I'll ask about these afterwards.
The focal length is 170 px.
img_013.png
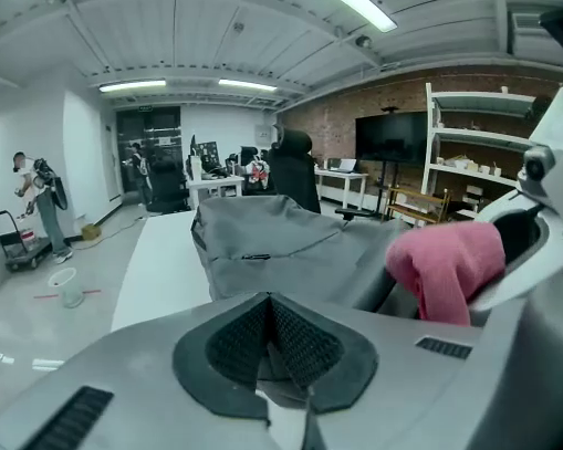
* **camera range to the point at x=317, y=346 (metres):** 0.08
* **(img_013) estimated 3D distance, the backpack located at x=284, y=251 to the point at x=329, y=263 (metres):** 0.07
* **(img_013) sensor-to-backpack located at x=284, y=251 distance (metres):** 0.27
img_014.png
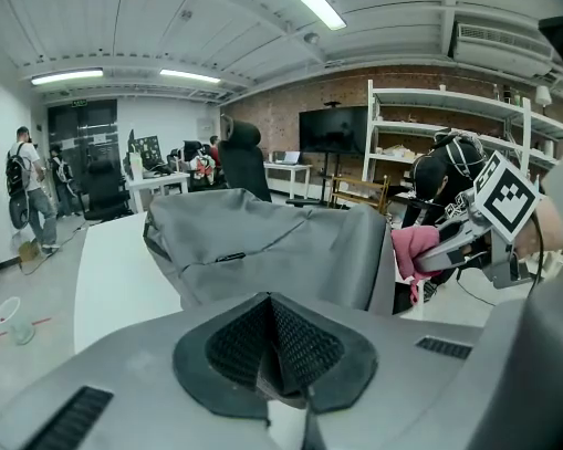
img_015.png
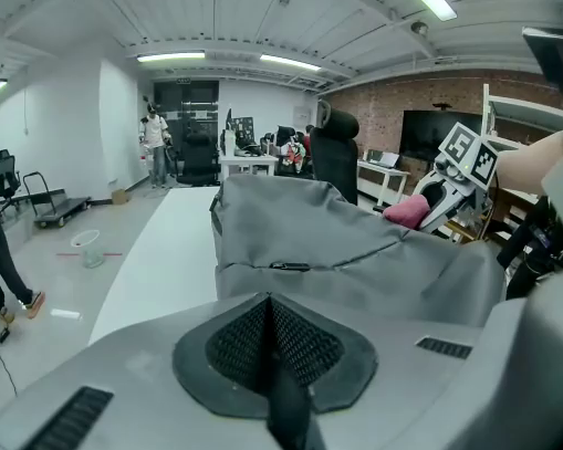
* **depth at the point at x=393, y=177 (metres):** 2.80
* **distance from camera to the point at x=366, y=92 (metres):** 2.92
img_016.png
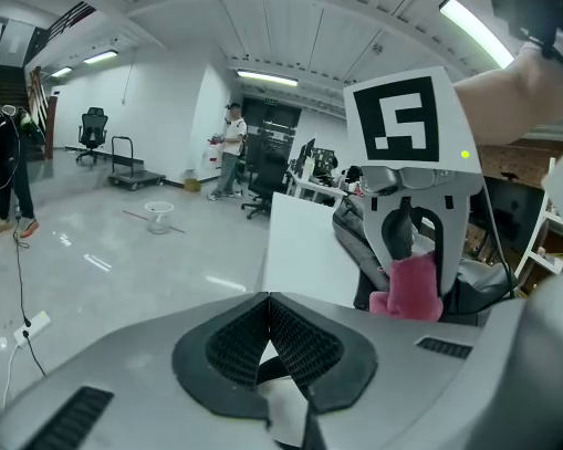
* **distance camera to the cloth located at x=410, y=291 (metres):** 0.12
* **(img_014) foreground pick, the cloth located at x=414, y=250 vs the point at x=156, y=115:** cloth located at x=414, y=250
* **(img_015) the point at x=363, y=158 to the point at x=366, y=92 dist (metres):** 1.59
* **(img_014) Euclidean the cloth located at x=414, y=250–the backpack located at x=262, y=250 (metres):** 0.23
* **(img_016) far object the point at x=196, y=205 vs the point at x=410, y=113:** point at x=196, y=205
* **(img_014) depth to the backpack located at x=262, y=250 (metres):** 0.25
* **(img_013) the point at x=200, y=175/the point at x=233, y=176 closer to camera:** point at x=200, y=175
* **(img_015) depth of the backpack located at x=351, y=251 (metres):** 0.22
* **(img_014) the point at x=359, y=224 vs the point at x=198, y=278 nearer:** point at x=198, y=278
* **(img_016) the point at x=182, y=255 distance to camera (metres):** 1.29
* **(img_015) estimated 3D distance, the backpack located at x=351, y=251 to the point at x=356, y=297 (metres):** 0.07
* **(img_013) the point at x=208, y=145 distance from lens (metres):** 1.55
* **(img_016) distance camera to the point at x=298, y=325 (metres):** 0.09
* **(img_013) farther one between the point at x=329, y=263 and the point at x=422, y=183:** point at x=422, y=183
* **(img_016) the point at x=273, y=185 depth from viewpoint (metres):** 2.71
